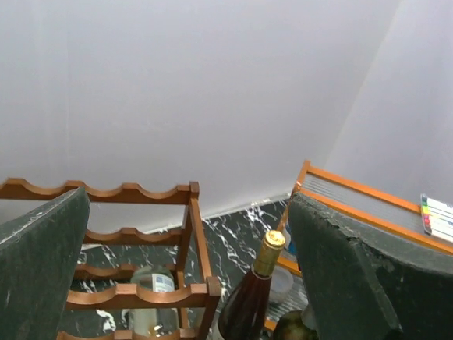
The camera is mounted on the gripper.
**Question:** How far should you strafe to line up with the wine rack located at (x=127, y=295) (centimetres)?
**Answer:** Left: 7.7cm

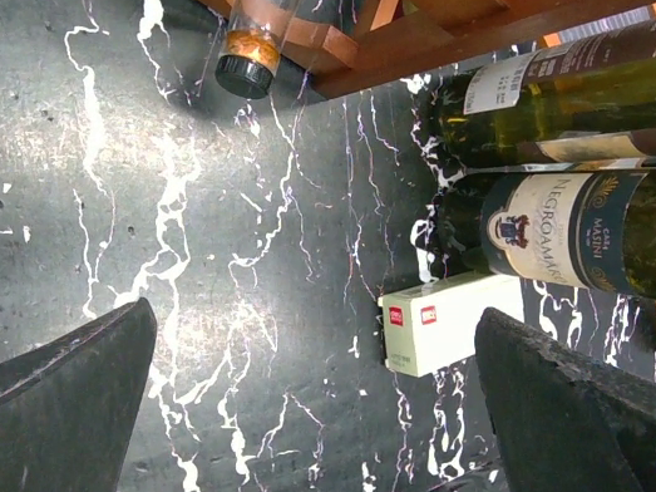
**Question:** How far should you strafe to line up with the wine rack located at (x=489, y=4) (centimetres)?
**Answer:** Right: 7.3cm

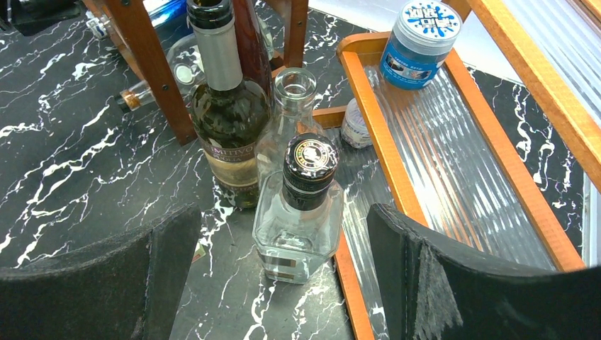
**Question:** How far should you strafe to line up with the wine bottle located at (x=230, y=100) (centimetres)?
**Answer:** Left: 4.9cm

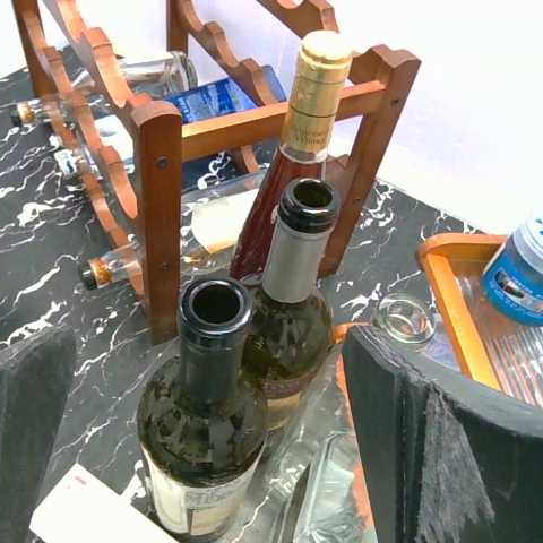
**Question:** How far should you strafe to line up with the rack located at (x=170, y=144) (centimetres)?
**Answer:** Left: 3.2cm

